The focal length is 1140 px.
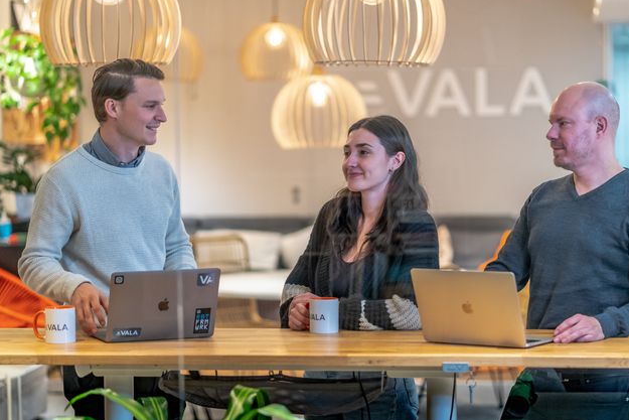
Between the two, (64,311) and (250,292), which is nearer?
(64,311)

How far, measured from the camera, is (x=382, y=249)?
3288mm

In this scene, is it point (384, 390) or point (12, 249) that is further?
point (12, 249)

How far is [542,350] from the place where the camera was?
2.79 metres

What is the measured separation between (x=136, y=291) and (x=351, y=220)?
0.74 meters

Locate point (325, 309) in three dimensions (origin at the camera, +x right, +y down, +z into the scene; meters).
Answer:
(0.03, 0.27, 3.10)

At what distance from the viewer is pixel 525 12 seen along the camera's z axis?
11.9 feet

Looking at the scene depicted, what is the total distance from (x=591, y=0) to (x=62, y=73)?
13.4 feet

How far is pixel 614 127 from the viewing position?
330 centimetres

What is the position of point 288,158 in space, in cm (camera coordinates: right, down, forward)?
(-9, -17, 380)

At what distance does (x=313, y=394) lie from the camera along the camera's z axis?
9.80 ft

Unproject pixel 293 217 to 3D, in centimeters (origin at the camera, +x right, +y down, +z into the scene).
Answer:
(-7, 2, 377)

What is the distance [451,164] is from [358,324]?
729mm

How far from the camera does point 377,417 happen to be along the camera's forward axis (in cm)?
308

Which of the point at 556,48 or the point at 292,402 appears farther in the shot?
the point at 556,48

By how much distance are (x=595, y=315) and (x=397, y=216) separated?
670 millimetres

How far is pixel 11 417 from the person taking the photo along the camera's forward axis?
3636 millimetres

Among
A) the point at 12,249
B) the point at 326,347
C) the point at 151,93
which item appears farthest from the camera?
the point at 12,249

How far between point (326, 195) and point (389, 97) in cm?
38

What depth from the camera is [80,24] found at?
3.80 m

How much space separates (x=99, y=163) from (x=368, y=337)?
0.96 metres

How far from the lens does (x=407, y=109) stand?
3.69 metres

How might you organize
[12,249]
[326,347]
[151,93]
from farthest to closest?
[12,249]
[151,93]
[326,347]
